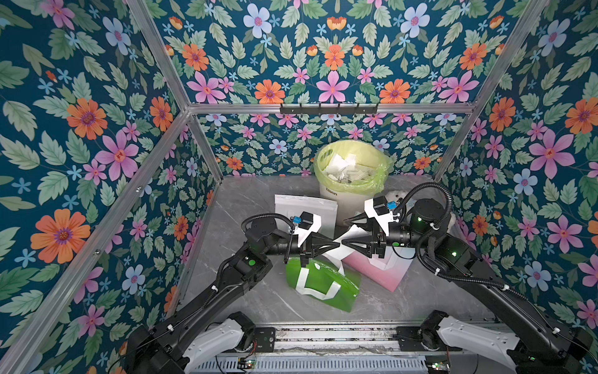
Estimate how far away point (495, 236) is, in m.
0.890
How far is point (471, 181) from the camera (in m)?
1.004
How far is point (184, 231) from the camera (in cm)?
98.0
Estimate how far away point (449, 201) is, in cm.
40.9
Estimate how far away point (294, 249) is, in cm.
56.7
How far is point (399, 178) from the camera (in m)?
1.245
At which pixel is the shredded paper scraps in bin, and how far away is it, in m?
(347, 169), 1.018 m
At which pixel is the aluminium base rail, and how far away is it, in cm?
(322, 338), 76.3 cm
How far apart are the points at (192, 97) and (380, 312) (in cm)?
110.1
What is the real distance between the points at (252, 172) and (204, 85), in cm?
47.4
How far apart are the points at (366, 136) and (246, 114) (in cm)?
55.5
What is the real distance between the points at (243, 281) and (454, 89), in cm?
102.2
